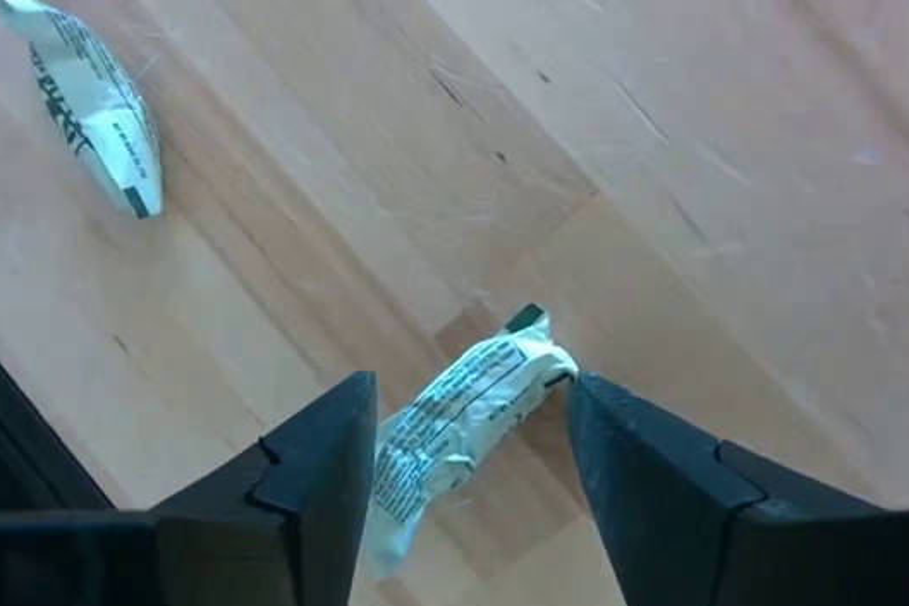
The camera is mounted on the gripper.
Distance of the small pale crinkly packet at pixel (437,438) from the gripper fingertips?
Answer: Around 0.5 inches
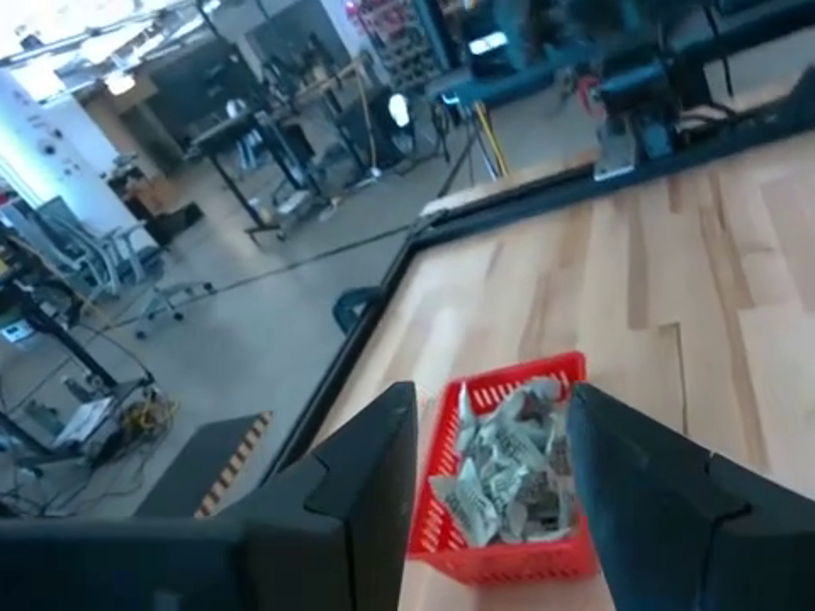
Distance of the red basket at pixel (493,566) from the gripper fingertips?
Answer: Around 9.4 inches
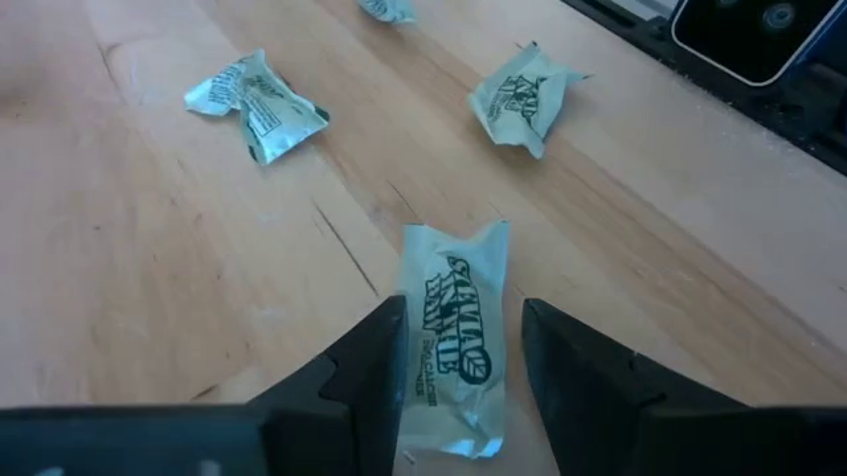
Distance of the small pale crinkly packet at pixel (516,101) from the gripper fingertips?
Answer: Around 3.3 inches
